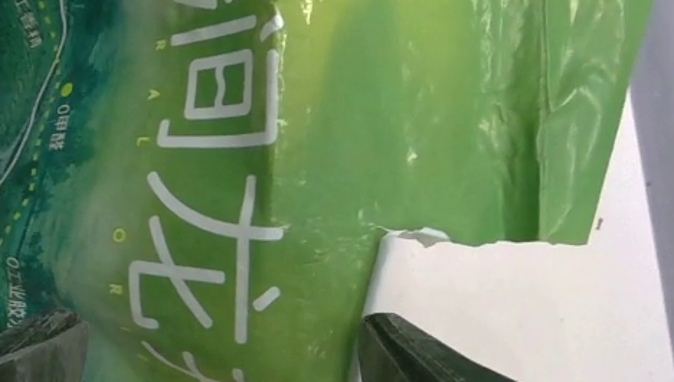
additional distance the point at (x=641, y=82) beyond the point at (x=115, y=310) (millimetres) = 454
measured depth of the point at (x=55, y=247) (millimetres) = 161
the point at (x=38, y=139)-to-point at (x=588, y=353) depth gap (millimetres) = 326
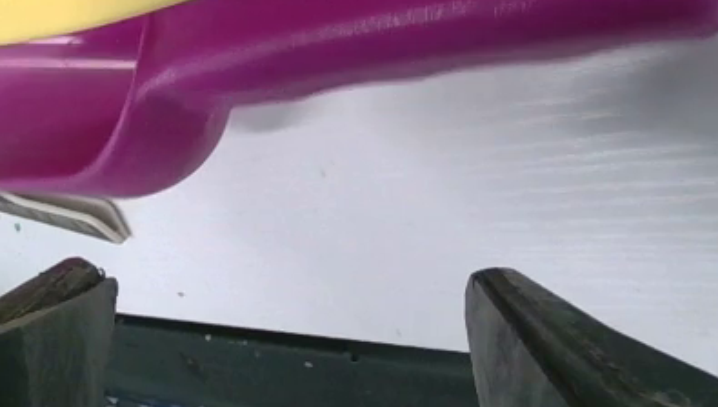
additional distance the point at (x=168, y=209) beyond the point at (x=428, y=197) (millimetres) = 75
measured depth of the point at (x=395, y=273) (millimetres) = 242
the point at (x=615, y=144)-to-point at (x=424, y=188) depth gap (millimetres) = 40
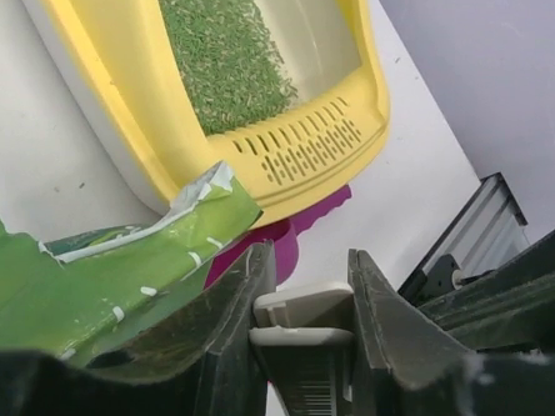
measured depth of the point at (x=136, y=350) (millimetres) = 81
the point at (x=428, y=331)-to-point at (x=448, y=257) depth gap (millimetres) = 566
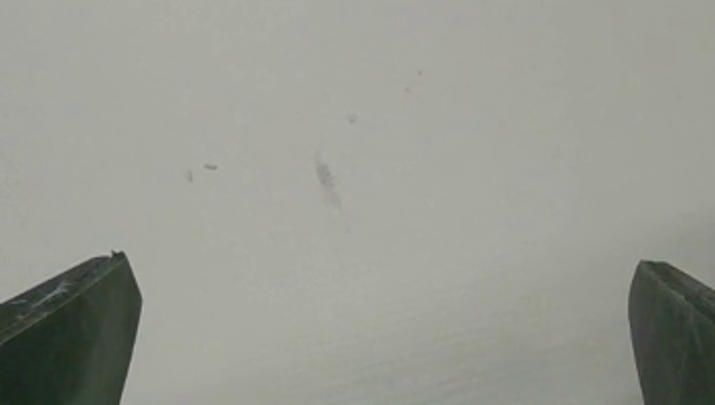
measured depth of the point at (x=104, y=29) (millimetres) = 540
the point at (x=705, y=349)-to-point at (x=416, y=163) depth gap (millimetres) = 339
